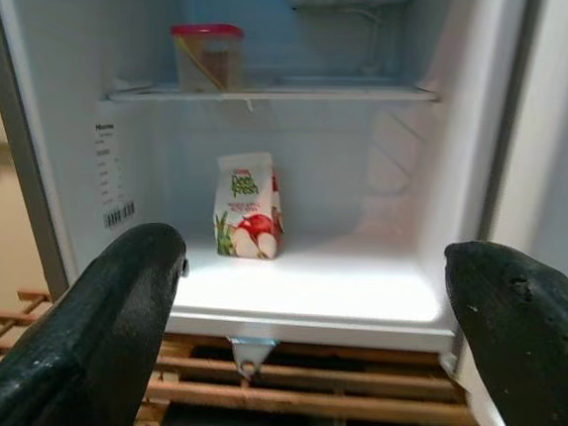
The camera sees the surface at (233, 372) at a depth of 0.363 metres.
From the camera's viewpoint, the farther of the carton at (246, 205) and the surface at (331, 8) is the surface at (331, 8).
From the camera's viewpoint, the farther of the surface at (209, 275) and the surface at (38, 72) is the surface at (209, 275).
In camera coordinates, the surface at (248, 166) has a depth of 0.458 metres.
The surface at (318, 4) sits 0.552 metres from the camera.
